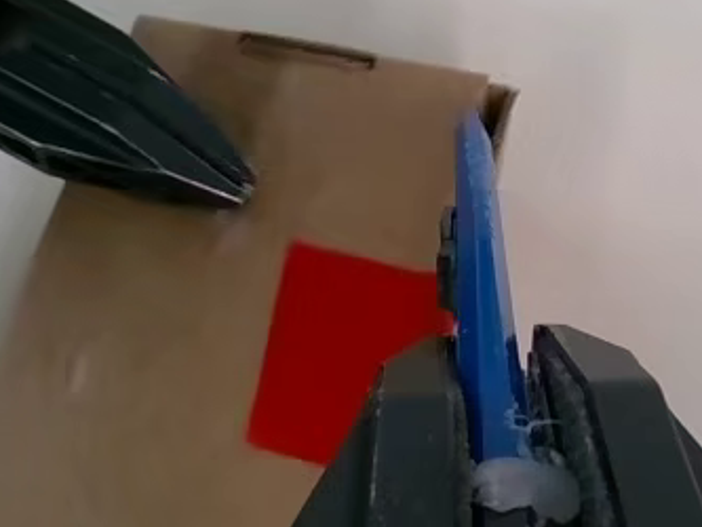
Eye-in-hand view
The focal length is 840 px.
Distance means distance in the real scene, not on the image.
How far is the spot at 121,64 located from the spot at 74,469? Reply in plain English. Close to 0.075 metres.
0.04 metres — is the spot at 561,386 closer than that to the camera? Nope.
Along the viewing direction, how far away is the spot at 338,483? Reply in plain English. Maybe 0.069 metres.
Taking depth into account, what's the distance between the spot at 561,386 and the spot at 142,184? Reply in plain English. About 0.106 metres apart.
dist the spot at 138,112 to the spot at 338,483? Reply in plain English. It's about 0.109 metres.
